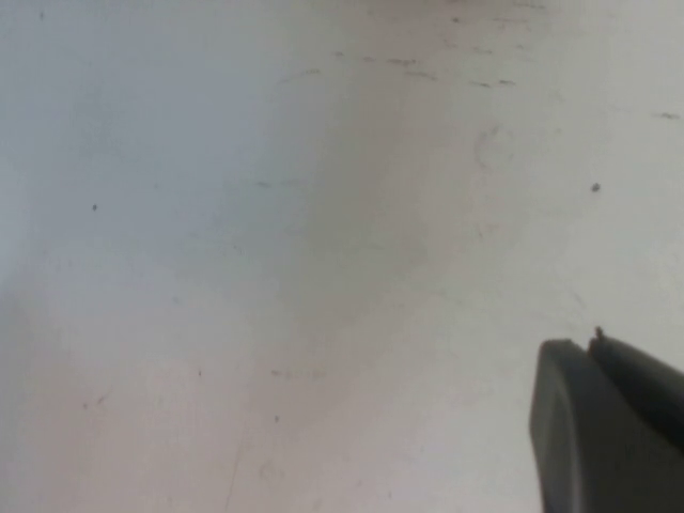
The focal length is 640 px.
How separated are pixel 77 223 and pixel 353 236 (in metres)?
0.196

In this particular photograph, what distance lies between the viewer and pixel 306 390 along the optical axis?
0.354 meters

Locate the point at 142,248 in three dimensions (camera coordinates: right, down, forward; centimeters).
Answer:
(-12.1, -1.0, 41.2)

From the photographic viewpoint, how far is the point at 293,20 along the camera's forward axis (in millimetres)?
406

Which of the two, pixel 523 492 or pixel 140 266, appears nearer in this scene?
pixel 523 492

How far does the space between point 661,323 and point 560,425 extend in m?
0.231

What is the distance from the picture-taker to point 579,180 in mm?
325

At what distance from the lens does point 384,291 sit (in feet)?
1.148

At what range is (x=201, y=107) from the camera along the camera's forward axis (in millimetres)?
418

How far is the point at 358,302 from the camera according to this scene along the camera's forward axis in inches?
13.93

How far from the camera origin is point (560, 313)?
0.316m

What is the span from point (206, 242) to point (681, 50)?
0.905ft

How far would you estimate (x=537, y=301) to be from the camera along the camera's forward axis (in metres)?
0.321

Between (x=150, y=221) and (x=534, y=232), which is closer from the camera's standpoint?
(x=534, y=232)

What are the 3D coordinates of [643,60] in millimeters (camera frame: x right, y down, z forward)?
(155, -102, 326)

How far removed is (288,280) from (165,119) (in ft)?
0.477

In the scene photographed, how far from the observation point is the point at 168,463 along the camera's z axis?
375mm

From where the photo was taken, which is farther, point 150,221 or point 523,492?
point 150,221

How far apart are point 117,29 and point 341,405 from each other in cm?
30.9

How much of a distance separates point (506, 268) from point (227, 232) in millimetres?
166

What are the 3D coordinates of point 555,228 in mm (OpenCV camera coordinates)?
(111, -18, 325)
